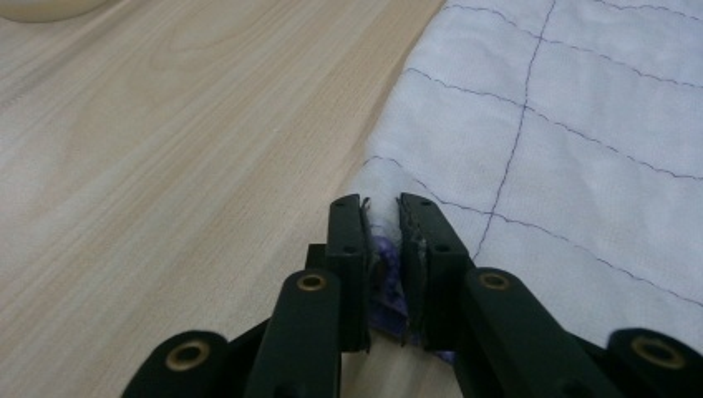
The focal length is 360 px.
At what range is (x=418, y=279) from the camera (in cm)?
7.7

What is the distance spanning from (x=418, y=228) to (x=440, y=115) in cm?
7.5

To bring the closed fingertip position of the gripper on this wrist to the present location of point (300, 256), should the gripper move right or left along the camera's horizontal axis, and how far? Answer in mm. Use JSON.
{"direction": "left", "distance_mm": 26}

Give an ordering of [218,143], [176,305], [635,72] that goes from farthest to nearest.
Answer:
[635,72], [218,143], [176,305]

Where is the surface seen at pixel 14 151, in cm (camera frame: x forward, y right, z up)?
(13.2, -12.5, 1.8)

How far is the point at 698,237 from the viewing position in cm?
12.1

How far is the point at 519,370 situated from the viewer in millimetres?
48

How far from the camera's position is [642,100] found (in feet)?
0.51

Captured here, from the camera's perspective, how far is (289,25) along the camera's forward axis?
17.3cm

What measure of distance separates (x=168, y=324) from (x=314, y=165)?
69 mm

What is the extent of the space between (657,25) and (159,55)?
0.24 m

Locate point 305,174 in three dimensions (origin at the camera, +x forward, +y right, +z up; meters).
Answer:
(0.131, -0.017, 0.009)

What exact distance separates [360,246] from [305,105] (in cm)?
8.8

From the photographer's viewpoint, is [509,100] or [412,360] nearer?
[412,360]

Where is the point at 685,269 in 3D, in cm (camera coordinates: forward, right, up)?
(10.2, 9.5, -2.0)

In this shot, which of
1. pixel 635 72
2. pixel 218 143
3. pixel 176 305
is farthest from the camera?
pixel 635 72

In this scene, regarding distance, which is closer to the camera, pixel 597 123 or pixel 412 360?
pixel 412 360

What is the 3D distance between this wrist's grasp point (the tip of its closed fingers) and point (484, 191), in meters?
0.04

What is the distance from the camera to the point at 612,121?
0.14 m

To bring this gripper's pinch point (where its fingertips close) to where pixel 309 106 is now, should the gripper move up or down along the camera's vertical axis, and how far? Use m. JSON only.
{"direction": "up", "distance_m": 0.045}

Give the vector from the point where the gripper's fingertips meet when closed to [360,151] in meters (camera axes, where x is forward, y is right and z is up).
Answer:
(0.020, -0.006, 0.025)

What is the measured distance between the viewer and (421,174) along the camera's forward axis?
12.4cm

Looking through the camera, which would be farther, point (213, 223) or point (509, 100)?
point (509, 100)

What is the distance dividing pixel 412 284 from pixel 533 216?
57 millimetres

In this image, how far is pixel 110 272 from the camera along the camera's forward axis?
0.365 ft

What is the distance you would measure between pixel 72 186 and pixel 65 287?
38 millimetres

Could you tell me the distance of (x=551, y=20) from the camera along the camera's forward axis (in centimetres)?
17.8
